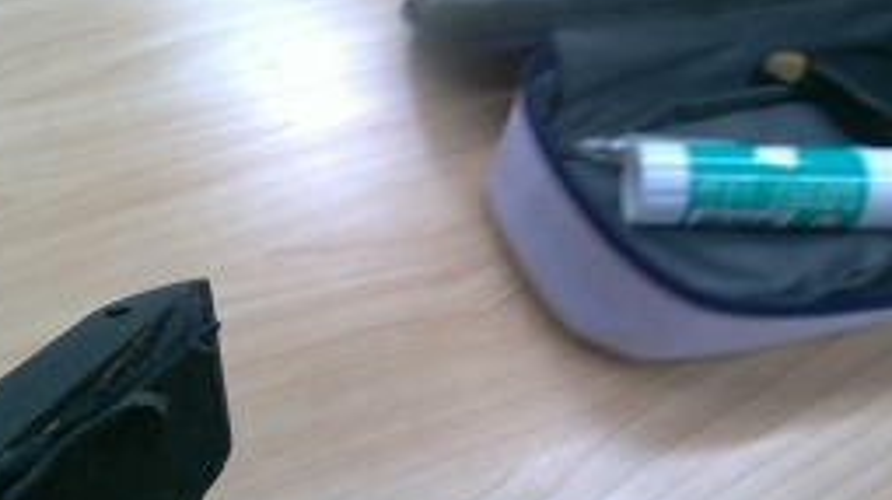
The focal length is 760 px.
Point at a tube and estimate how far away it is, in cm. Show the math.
Location: (785, 187)
Edge pixels: (783, 229), (785, 148)
Apparent size = √((785 − 783)² + (229 − 148)²) = 81 px
True size ≈ 2.4 cm
Depth = focal length × true size / apparent size = 760 × 2.4 / 81 = 22.5 cm
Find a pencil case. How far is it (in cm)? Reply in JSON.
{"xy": [690, 309], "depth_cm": 18.7}
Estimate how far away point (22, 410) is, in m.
0.061
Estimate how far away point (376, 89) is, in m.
0.287
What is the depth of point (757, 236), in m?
0.235
